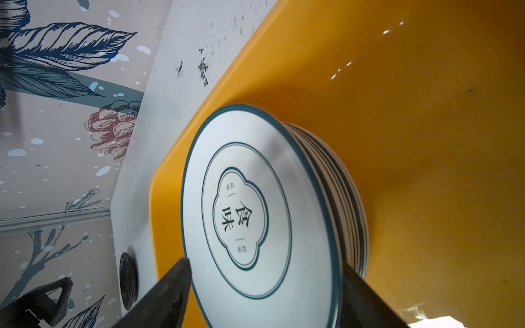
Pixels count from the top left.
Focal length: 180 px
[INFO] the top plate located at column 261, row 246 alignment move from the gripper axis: Right: 0.1 cm, then down: 2.5 cm
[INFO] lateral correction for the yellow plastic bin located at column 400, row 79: Right
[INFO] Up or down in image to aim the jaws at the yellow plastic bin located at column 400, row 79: Up
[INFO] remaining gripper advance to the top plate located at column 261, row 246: 3.2 cm
